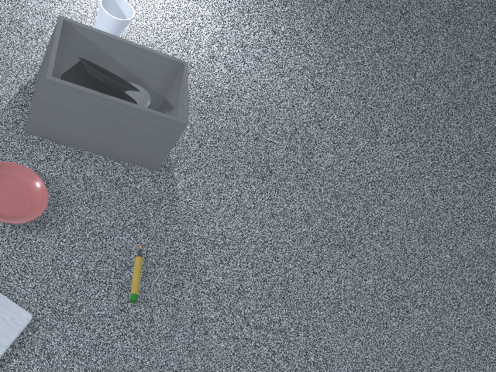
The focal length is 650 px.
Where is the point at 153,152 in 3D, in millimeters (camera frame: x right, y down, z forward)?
(-208, -75, 1447)

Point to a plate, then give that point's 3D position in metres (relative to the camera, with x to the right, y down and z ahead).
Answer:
(108,74), at (-0.311, -0.248, 1.461)

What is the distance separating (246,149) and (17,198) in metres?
0.625

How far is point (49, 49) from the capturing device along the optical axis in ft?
4.498

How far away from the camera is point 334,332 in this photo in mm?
1473

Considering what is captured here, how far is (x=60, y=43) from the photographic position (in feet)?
4.721

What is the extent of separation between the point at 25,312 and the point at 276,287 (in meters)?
0.559

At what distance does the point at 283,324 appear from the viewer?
55.71 inches

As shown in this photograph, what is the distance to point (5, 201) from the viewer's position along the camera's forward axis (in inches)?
49.49

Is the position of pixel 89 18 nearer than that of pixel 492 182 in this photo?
Yes

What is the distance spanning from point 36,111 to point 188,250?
0.427m

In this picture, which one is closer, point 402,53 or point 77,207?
point 77,207

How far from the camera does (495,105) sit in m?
2.581

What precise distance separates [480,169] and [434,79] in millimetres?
423

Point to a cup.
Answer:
(117,11)

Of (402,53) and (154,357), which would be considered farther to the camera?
(402,53)

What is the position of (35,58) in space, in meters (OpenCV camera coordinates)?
(-0.495, -0.297, 1.522)

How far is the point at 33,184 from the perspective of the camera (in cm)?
129.9

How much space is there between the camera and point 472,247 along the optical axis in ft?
6.330
